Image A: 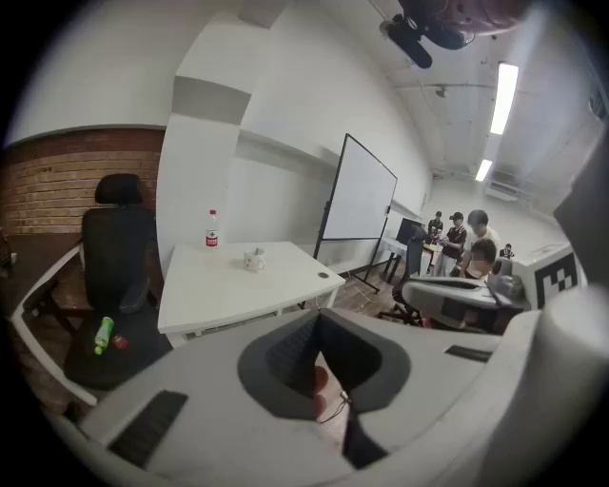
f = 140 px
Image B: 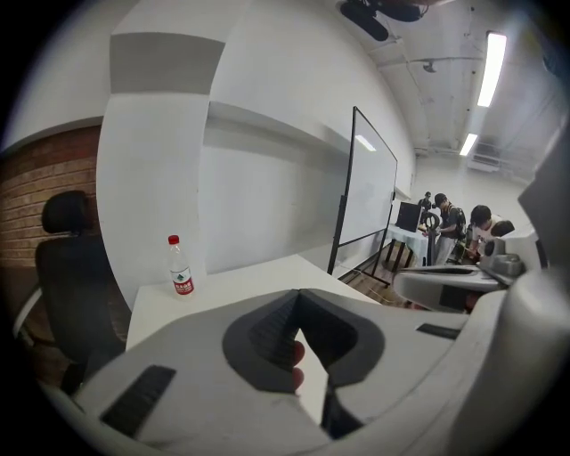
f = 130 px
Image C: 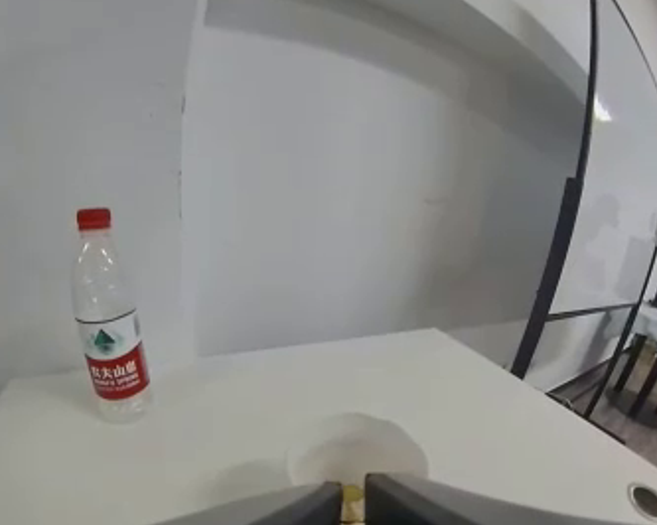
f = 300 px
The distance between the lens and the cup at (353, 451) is eight inches.
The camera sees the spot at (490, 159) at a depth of thirty-three inches.
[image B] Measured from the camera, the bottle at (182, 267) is thirteen inches away.
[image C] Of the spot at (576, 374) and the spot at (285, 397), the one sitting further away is the spot at (576, 374).
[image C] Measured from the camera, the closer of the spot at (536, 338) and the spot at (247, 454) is the spot at (247, 454).
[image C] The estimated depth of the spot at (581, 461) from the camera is ten inches.
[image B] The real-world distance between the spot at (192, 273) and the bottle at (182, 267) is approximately seven inches.
